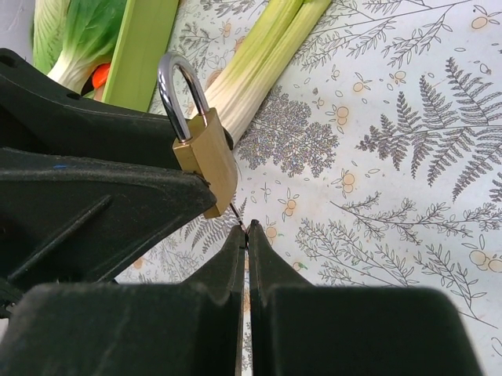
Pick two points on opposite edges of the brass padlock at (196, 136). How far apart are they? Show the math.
Real size ~ 5.9 cm
Edges: (166, 53), (224, 210)
Size in pixels = sqrt((224 - 166)**2 + (210 - 53)**2) = 167 px
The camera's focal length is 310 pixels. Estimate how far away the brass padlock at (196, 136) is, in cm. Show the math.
Distance from the camera = focal length * real size / size in pixels = 310 * 5.9 / 167 = 11.0 cm
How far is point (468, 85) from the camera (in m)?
0.210
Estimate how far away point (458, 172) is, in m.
0.210
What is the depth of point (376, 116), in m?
0.250
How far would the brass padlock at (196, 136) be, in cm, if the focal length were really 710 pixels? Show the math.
Distance from the camera = focal length * real size / size in pixels = 710 * 5.9 / 167 = 25.1 cm
